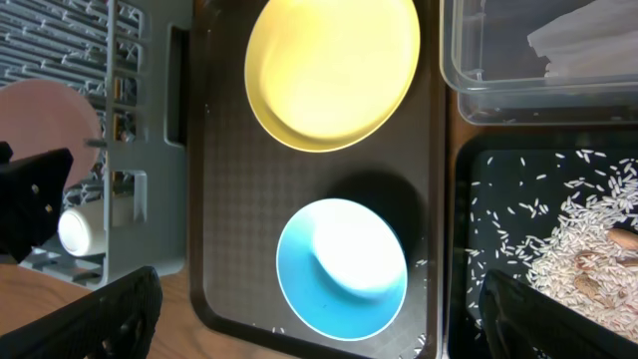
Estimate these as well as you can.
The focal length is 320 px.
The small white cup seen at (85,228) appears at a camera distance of 0.360 meters.
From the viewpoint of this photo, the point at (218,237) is 0.399 meters away.
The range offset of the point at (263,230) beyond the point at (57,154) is 0.088 meters.
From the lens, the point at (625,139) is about 0.224 meters away.
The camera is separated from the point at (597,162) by 0.231 meters.
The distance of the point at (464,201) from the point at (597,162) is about 0.094 meters.
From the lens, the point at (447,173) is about 0.278 meters away.
